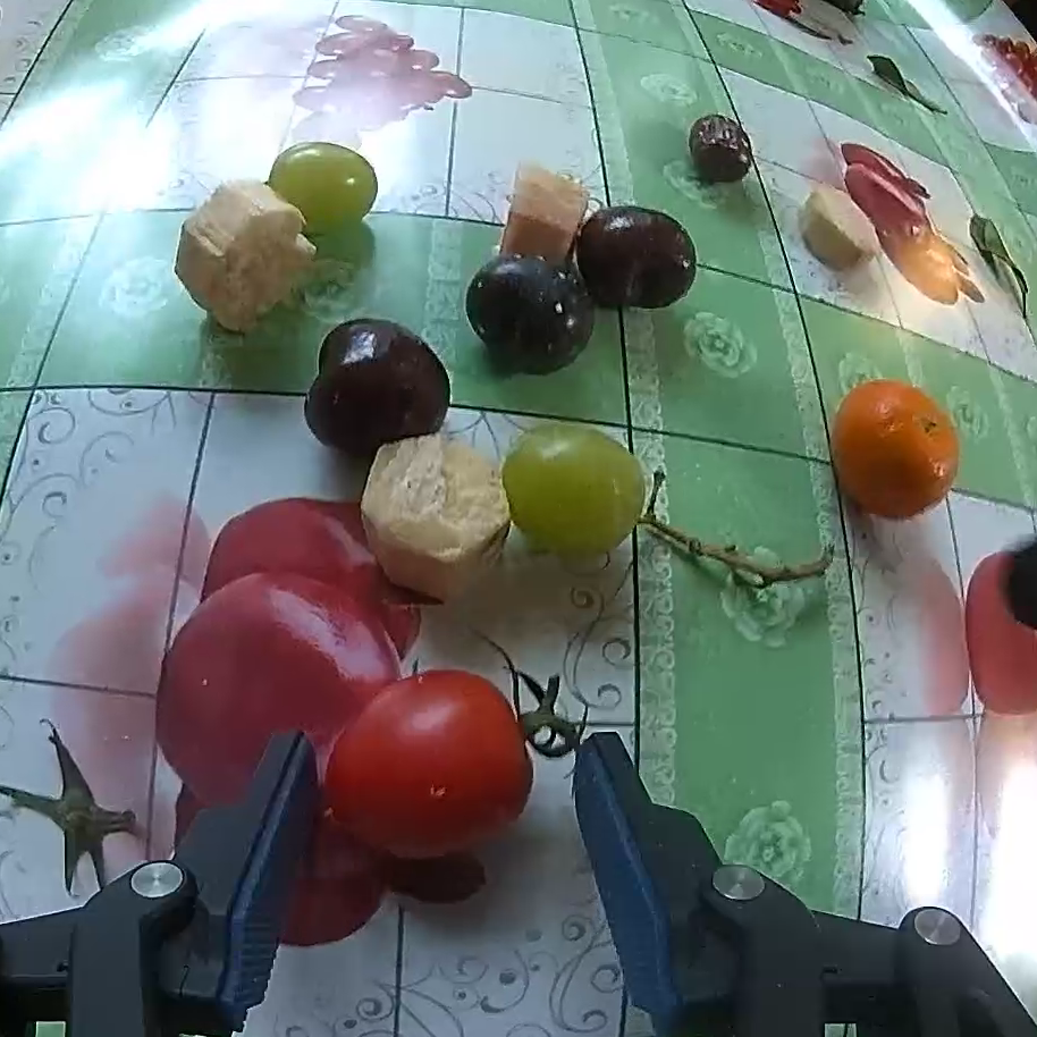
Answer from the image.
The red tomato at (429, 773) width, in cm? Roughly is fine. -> I'd put it at 3 cm.
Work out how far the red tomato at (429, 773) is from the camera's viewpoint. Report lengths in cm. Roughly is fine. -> 11 cm or so.
